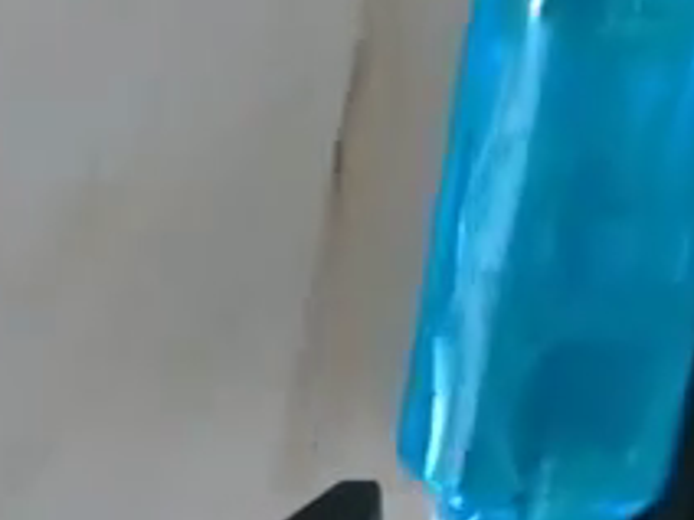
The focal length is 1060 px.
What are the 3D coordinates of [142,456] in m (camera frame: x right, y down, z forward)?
(-0.026, 0.026, 0.142)

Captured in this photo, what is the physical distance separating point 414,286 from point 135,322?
36mm

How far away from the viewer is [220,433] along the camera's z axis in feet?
0.466

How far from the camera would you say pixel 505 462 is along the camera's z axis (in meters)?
0.125

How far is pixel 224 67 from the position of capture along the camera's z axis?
13.5 cm

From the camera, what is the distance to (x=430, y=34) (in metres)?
0.135

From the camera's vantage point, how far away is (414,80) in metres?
0.136

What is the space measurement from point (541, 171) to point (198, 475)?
0.201 ft

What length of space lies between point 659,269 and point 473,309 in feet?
0.074

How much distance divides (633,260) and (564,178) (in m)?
0.013

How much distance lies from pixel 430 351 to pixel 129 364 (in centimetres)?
3.9

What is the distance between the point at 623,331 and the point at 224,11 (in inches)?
2.43

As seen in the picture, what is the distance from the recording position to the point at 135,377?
0.141 meters

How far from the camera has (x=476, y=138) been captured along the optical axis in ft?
0.416

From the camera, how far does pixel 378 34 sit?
0.135 metres

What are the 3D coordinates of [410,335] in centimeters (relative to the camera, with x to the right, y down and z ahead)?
(0.9, 1.0, 14.1)

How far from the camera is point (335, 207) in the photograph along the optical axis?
0.453 ft

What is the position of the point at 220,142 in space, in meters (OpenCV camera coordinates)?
(-0.015, -0.014, 0.136)
